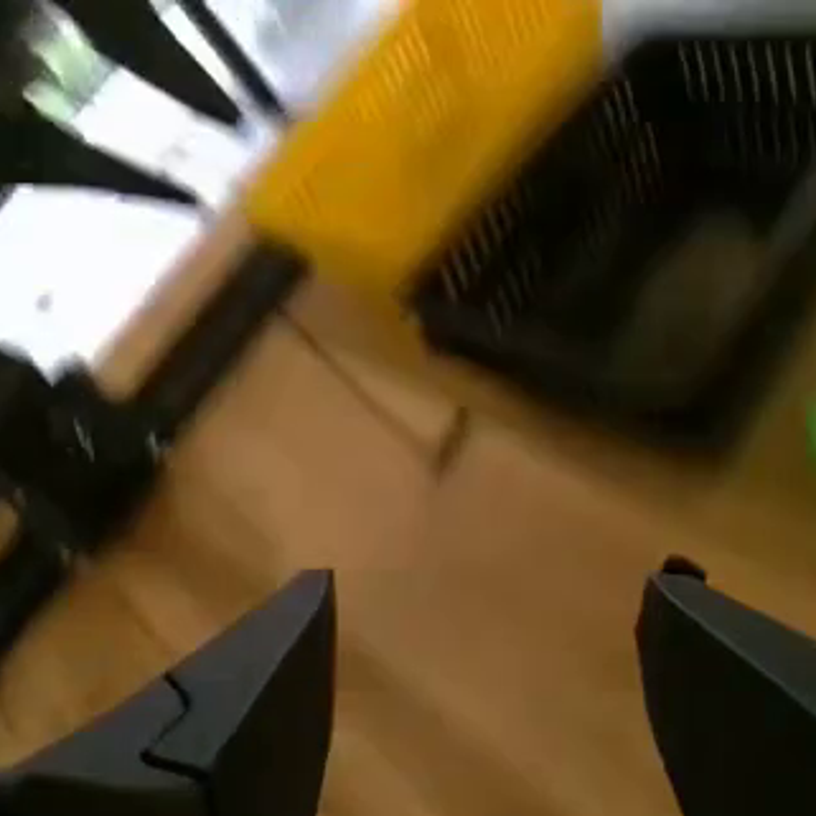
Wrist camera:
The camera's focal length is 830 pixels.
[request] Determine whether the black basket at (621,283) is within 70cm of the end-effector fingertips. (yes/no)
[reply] yes
